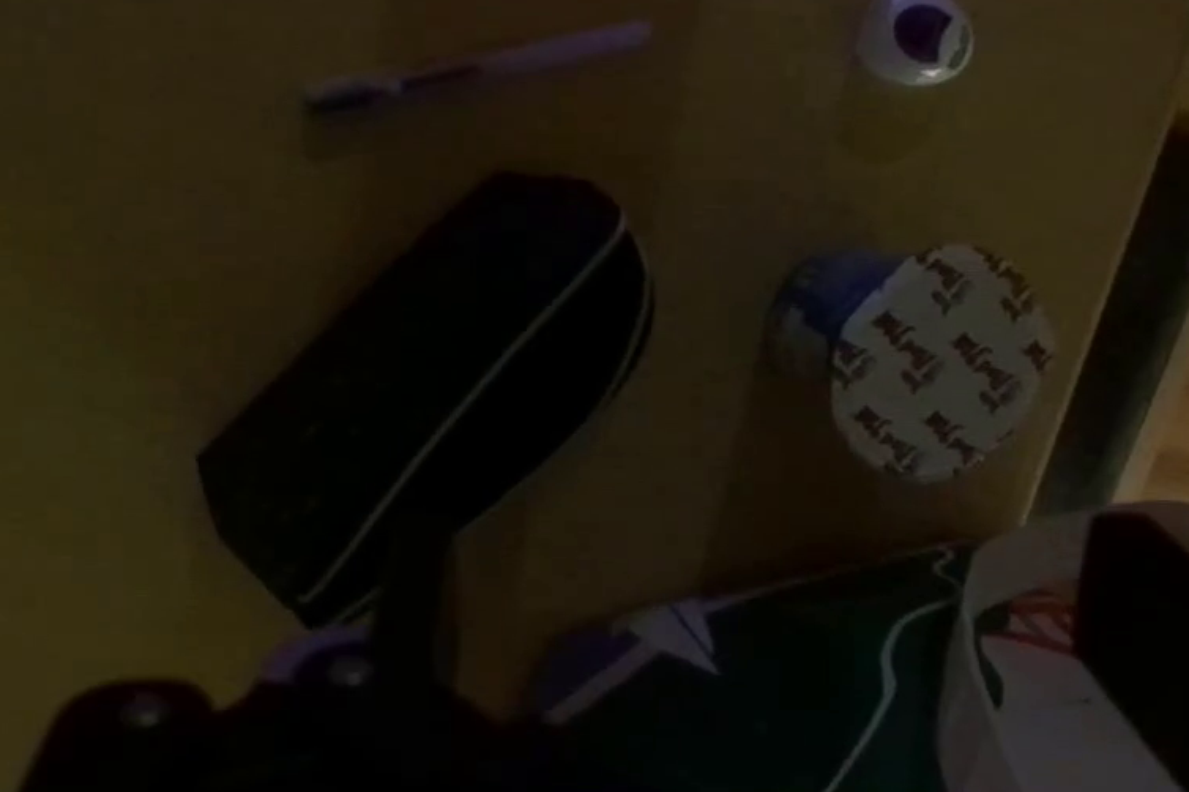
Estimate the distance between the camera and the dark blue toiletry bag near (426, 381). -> 387 mm
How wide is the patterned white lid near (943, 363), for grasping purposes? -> 94 mm
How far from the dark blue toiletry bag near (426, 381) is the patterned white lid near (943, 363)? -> 210 mm
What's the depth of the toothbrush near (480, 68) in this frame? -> 458 mm
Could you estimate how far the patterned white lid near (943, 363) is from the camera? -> 459 mm
